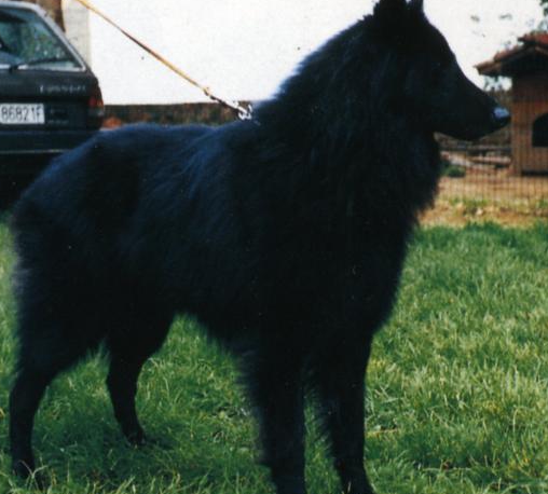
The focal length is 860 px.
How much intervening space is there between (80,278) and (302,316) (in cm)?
82

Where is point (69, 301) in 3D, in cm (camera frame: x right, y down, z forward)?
(-64, 17, 270)

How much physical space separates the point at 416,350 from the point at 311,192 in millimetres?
1488

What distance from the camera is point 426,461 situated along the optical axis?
273 cm

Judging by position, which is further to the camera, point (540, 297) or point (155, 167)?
point (540, 297)

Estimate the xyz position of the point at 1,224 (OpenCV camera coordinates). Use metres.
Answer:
(-2.13, -0.17, 6.70)

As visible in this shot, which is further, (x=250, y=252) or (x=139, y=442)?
(x=139, y=442)

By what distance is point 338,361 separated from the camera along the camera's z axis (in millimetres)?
2406

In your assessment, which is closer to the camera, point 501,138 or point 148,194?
point 148,194

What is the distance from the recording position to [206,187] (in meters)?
2.44

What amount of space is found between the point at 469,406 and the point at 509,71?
29.4 ft

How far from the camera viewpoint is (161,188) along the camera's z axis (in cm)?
257

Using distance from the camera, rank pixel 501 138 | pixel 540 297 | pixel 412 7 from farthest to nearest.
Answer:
pixel 501 138 → pixel 540 297 → pixel 412 7

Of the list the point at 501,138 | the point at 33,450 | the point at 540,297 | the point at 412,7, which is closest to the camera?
the point at 412,7

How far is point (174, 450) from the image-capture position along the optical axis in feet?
9.21

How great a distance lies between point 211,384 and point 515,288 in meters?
1.84

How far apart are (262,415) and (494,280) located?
8.43 feet

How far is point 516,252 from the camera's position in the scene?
534 centimetres

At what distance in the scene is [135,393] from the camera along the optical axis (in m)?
3.01

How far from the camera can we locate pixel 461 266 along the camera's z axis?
4821 mm

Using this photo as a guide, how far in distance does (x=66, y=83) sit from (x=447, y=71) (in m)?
4.74

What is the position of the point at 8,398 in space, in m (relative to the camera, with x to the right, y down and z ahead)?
(-0.97, 0.55, 3.13)

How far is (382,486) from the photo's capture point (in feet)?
8.39
